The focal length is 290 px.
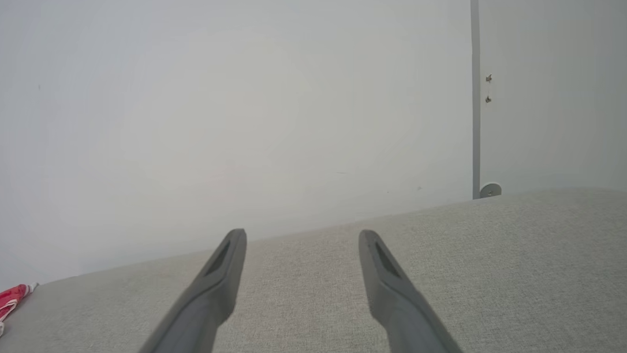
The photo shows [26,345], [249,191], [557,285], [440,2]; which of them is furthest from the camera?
[249,191]

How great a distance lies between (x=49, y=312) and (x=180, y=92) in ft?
1.37

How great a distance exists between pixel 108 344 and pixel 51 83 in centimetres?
49.7

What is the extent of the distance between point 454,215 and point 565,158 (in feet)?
1.25

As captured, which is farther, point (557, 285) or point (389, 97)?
point (389, 97)

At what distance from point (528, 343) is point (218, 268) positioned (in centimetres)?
24.8

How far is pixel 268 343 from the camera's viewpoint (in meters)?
0.26

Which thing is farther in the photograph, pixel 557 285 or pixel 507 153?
pixel 507 153

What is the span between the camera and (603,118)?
0.55 m

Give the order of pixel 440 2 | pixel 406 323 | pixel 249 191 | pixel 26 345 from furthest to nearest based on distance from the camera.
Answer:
pixel 249 191 → pixel 440 2 → pixel 26 345 → pixel 406 323

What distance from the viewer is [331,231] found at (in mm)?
416

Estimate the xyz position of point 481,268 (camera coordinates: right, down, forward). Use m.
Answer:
(0.167, 0.092, 0.287)

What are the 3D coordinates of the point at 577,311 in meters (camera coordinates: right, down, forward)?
(0.211, 0.107, 0.226)

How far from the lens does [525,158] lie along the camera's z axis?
1.910 ft

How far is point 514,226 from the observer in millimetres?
338

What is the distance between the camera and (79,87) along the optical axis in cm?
51.0

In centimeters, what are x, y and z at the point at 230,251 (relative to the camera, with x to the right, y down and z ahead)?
(-2.7, 2.5, 9.1)

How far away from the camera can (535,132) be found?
56.3cm

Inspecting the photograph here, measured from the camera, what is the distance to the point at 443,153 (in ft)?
1.82

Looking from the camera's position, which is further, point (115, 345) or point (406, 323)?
point (115, 345)

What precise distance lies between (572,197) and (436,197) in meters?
0.23

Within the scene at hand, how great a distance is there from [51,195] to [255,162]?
481mm

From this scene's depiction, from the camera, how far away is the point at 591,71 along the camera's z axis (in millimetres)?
517
